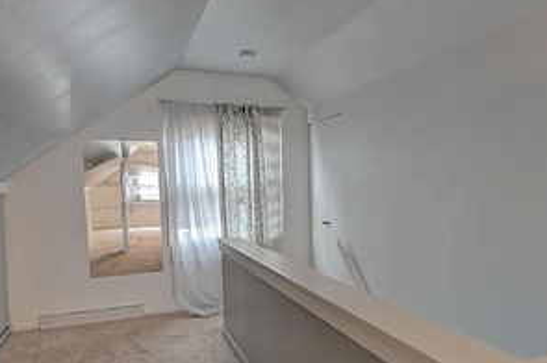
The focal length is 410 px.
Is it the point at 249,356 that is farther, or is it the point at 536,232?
the point at 249,356

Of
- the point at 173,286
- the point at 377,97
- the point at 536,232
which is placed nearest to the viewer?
the point at 536,232

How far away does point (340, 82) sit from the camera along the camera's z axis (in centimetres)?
353

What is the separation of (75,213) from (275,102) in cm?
212

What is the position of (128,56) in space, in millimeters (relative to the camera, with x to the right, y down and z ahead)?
(-809, -705, 2540)

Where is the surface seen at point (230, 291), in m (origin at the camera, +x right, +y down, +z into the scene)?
(-0.27, 0.79, 2.88)

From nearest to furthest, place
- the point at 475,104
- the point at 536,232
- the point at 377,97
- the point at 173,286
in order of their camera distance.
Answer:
the point at 536,232 < the point at 475,104 < the point at 377,97 < the point at 173,286

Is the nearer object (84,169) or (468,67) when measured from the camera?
(468,67)

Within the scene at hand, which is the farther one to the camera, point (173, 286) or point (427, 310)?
point (173, 286)

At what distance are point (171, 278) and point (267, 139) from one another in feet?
5.36

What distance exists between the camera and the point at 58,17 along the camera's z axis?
1546 mm

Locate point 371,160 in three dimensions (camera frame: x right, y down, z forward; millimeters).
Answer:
(823, -155, 3304)

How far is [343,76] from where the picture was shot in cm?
342

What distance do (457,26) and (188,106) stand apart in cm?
245

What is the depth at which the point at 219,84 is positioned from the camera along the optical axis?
13.5 feet

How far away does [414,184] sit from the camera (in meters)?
2.79

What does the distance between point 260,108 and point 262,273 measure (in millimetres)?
2415

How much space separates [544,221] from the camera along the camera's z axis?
6.10 feet

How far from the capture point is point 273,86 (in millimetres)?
4291

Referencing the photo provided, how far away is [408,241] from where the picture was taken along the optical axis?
9.36ft

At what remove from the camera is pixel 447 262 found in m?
2.49

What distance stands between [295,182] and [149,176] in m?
1.45

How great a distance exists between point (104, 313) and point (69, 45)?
2.62m
